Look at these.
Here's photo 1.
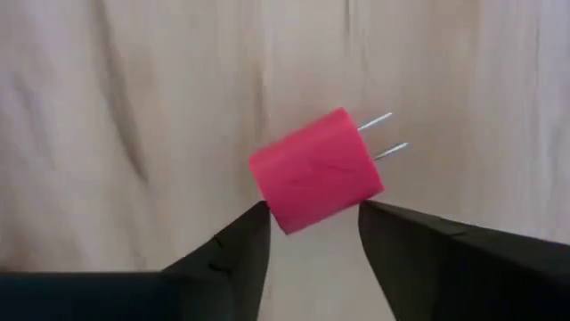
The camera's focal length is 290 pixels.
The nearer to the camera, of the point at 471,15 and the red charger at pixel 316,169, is the red charger at pixel 316,169.
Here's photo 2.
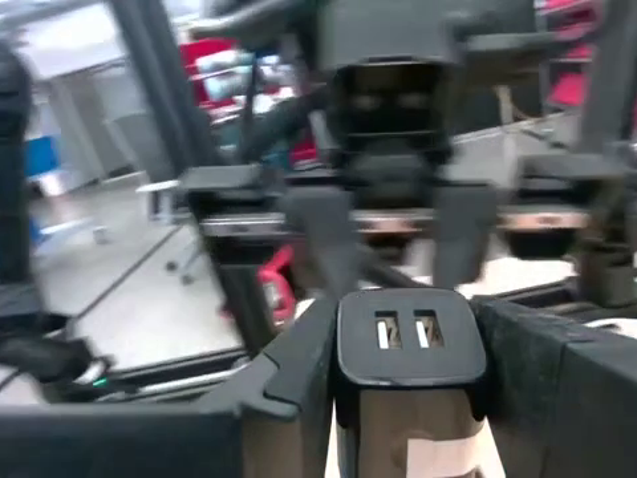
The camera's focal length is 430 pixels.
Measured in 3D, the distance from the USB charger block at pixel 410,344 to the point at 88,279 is 362 centimeters.
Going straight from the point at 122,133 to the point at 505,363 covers 307 centimeters.
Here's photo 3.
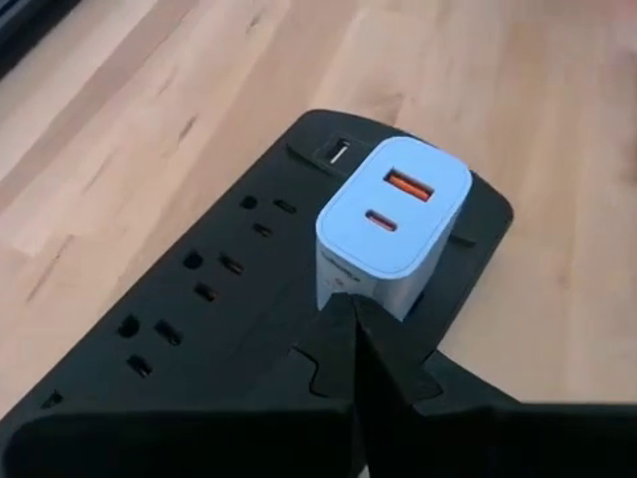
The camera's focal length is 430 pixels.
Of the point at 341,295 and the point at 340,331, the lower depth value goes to the point at 340,331.
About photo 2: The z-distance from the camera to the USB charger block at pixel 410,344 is 9 centimeters.
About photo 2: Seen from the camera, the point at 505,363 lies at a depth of 8 centimeters.
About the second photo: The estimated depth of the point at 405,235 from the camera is 21 centimeters.
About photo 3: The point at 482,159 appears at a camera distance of 21 centimeters.
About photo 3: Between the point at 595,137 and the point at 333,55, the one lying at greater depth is the point at 333,55.
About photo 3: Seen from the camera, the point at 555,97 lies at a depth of 23 centimeters.
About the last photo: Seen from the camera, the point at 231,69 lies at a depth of 25 centimeters.
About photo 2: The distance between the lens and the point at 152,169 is 284 centimeters.
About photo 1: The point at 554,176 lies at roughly 13 centimeters from the camera.
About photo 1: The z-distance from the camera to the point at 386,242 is 8 centimeters.
